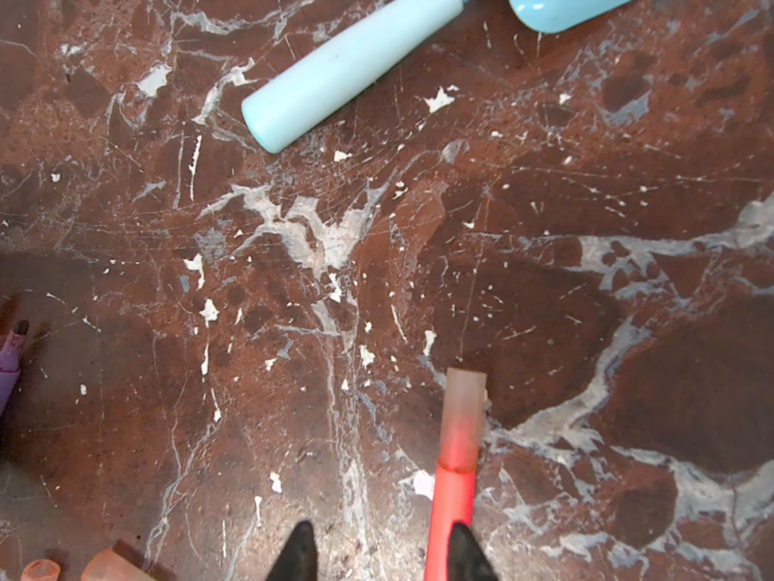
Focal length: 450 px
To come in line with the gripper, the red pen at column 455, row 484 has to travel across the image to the left.
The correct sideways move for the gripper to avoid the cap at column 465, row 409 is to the left.
